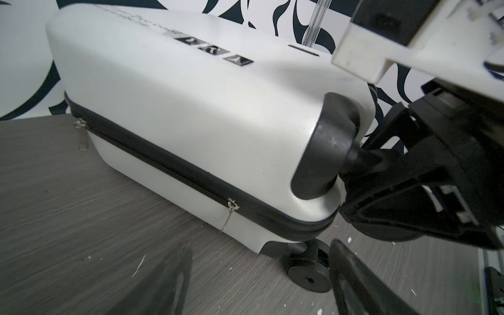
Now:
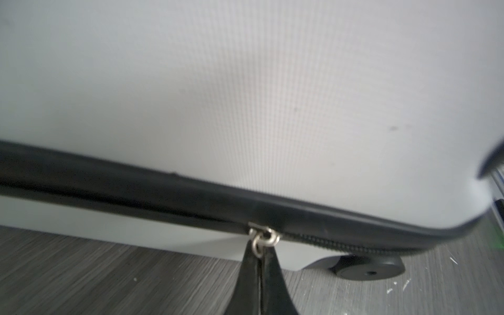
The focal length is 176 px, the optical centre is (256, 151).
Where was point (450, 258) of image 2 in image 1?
[413, 291]
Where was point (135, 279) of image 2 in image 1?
[201, 227]
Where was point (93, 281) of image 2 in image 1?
[183, 221]
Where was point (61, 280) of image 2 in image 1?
[171, 216]
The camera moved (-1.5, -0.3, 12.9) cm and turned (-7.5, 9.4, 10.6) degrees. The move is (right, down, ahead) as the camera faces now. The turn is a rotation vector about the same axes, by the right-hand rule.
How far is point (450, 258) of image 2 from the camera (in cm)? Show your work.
Match in image 1: (413, 291)
Lens distortion: small, but non-square pixels can throw off triangulation
Depth ≈ 23.4 cm
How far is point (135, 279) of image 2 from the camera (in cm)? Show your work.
Match in image 1: (201, 227)
Lens distortion: small, but non-square pixels can throw off triangulation
Depth ≈ 13.9 cm
